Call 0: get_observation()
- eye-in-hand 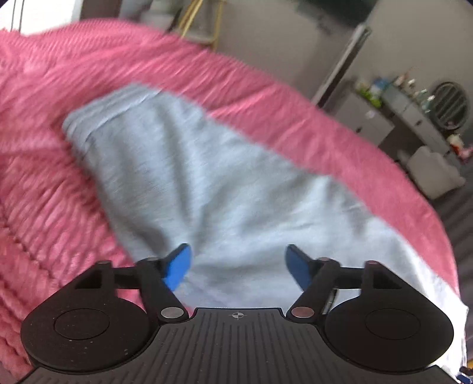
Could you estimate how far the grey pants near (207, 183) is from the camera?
About 227 millimetres.
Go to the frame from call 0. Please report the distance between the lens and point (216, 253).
About 184 millimetres.
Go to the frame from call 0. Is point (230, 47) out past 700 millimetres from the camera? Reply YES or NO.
YES.
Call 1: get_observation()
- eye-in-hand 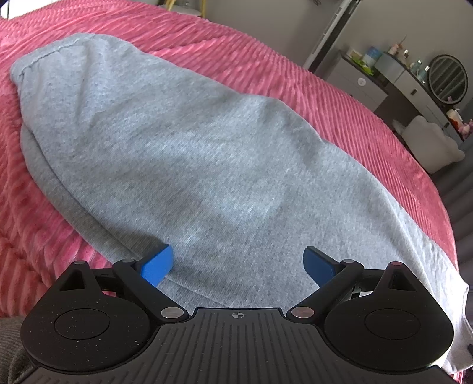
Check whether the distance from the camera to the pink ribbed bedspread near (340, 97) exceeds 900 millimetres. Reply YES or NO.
NO.
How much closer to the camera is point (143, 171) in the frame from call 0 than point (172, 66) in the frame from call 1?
59 millimetres.
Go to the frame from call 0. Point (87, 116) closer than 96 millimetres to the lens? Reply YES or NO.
NO.
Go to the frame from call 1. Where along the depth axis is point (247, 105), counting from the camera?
About 249 millimetres.
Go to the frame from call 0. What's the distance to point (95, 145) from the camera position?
About 169 millimetres.
